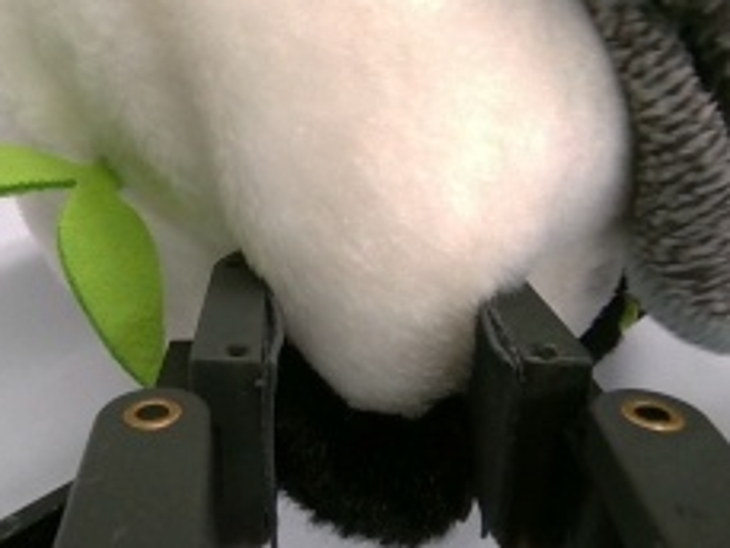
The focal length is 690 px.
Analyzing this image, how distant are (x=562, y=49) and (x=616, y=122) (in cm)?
1.6

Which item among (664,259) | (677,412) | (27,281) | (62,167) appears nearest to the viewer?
(677,412)

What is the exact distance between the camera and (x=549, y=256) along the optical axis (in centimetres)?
10.1

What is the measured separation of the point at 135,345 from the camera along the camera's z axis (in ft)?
0.366

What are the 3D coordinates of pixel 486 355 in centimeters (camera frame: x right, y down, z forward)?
(1.4, 1.0, 8.5)

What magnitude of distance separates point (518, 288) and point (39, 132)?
0.077 meters

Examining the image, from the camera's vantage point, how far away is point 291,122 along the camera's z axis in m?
0.105

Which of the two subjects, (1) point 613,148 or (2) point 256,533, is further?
(1) point 613,148

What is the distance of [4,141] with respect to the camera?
0.362 feet

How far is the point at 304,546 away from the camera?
17.8 centimetres

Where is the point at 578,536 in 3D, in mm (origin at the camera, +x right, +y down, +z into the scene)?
(23, 28, 77)

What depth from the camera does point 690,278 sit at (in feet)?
0.441

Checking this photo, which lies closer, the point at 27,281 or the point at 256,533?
the point at 256,533

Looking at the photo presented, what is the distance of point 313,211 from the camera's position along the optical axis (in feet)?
0.291

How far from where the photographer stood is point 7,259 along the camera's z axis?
0.624ft

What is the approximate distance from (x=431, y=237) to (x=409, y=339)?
13mm

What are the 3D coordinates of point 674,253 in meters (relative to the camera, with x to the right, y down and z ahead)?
(0.056, -0.004, 0.132)

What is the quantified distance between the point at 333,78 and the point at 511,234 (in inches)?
1.43

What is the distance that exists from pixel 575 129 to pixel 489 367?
50 millimetres

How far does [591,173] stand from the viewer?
116 millimetres

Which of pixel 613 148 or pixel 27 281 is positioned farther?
pixel 27 281

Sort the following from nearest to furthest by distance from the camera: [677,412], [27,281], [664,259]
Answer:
[677,412], [664,259], [27,281]
